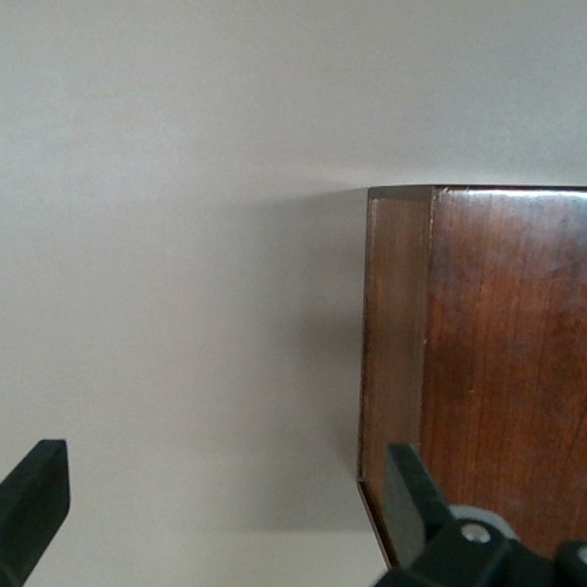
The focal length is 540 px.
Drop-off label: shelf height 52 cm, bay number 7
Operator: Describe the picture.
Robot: A glossy reddish-brown wooden object with flat sides stands against a plain pale surface, with parts of a black gripper at the bottom corners.
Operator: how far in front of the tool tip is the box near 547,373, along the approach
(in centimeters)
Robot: 23.2
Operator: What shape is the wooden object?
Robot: Boxy, with flat sides
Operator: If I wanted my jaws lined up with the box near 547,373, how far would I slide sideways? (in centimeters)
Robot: right: 22.4
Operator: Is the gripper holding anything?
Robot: No, nothing is held between the gripper's fingers, though one finger is in front of or close to the wooden object.
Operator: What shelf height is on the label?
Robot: The label gives a shelf height of 52 cm.
